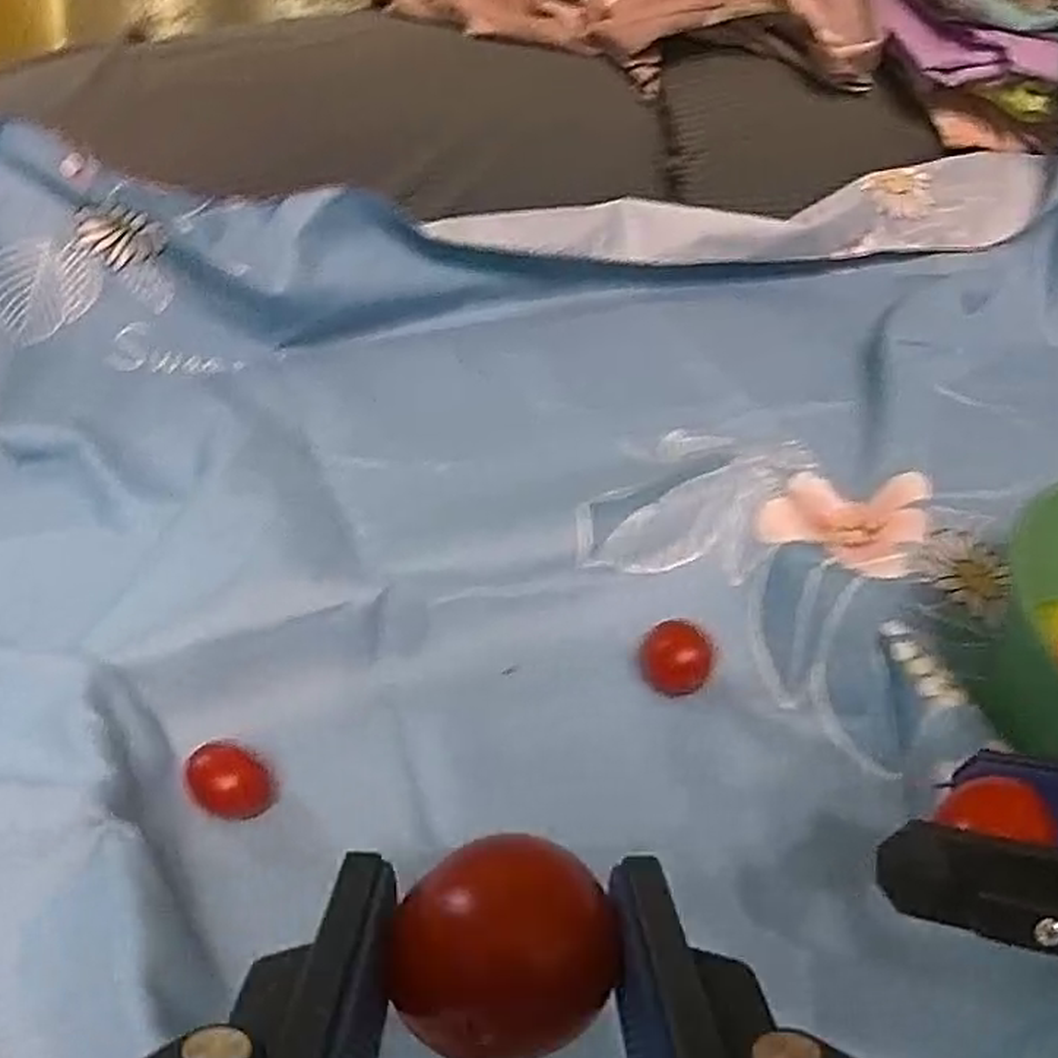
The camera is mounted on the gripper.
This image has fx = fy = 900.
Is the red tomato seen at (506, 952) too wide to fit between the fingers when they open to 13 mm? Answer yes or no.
yes
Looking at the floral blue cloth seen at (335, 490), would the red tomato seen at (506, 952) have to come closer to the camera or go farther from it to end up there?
farther
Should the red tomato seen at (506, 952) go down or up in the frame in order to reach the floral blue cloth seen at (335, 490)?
up
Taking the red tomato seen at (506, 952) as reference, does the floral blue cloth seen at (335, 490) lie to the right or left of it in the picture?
left
